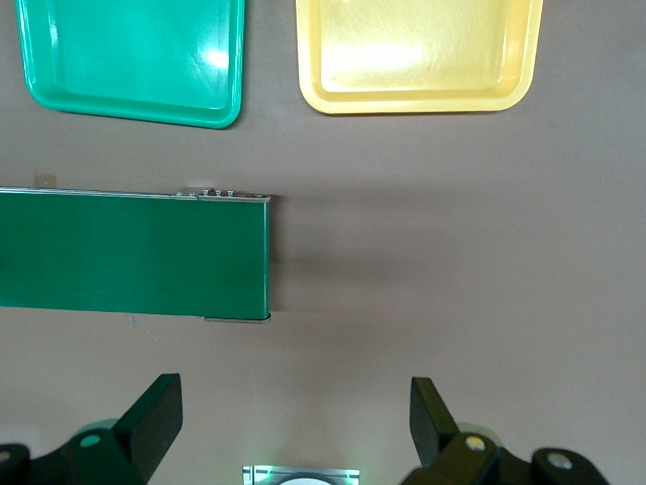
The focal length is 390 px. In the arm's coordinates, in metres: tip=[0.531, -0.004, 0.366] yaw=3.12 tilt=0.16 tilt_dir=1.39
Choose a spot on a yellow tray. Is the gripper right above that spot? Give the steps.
Yellow tray: at (373, 56)
Where the gripper would land: (321, 213)
Gap right in the image ≈ 0.065 m
Gap up in the image ≈ 0.187 m
Image right, in the arm's axes = (cos(yaw), sin(yaw)) = (cos(3.12), sin(3.12)) = (-1.000, 0.022)
Image up, in the arm's axes = (-sin(yaw), cos(yaw)) = (-0.022, -1.000)
Move = gap right × image right + gap up × image up = 0.065 × (-1.000, 0.022) + 0.187 × (-0.022, -1.000) = (-0.069, -0.186) m
New position = tip + move = (0.531, -0.004) + (-0.069, -0.186) = (0.462, -0.190) m
Distance to move = √((-0.069)² + (-0.186)²) = 0.198 m
Lined up (within 0.02 m)? 0.198 ≥ 0.02, so no
